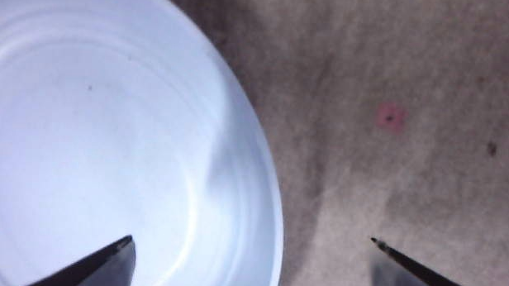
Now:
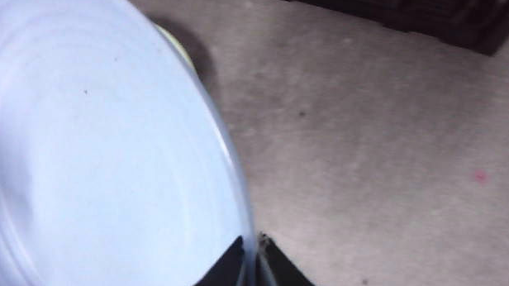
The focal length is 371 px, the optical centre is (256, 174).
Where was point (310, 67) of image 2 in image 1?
out of view
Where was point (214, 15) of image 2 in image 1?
out of view
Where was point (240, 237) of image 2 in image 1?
on the gripper
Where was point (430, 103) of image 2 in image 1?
out of view
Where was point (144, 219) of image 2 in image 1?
out of view
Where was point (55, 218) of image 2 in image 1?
out of view
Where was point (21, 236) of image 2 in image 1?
out of view
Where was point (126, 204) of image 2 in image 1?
out of view
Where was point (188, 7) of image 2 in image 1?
out of view
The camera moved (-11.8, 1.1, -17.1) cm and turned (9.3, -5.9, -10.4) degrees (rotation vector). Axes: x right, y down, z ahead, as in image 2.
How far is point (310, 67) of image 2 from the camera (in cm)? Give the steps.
Match in image 1: out of view, so can't triangulate
Depth ≈ 35.5 cm
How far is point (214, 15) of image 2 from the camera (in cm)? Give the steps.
Match in image 1: out of view, so can't triangulate
Depth ≈ 38.8 cm
